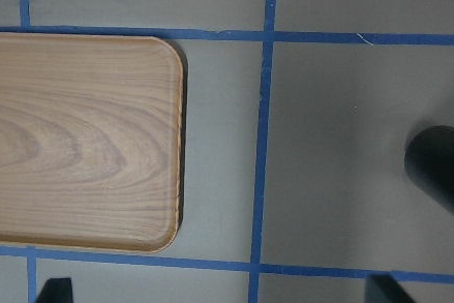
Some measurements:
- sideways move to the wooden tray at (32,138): 6in left
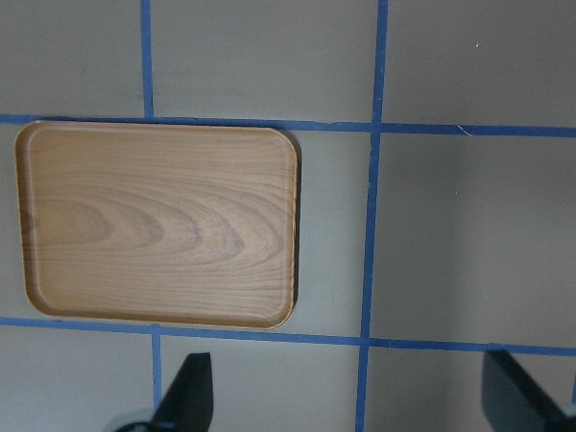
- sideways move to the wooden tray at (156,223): 7in left
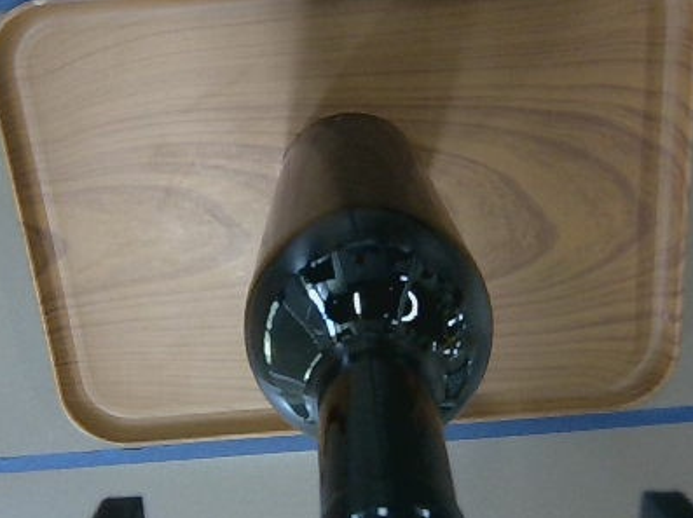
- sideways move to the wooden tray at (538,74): 3in right
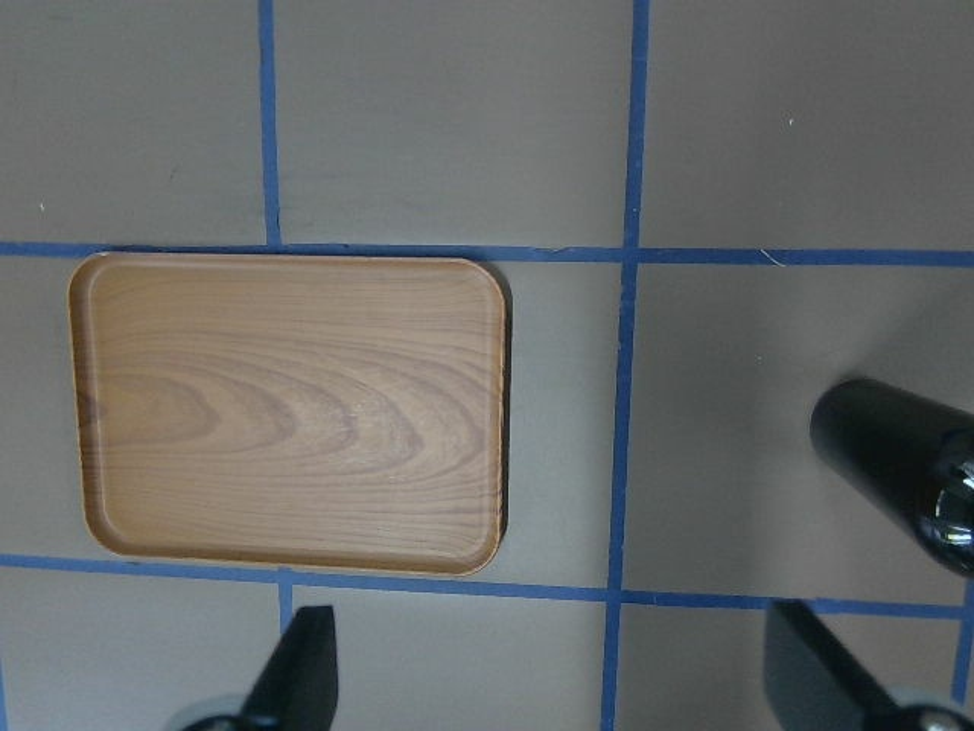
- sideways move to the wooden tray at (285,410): 6in left
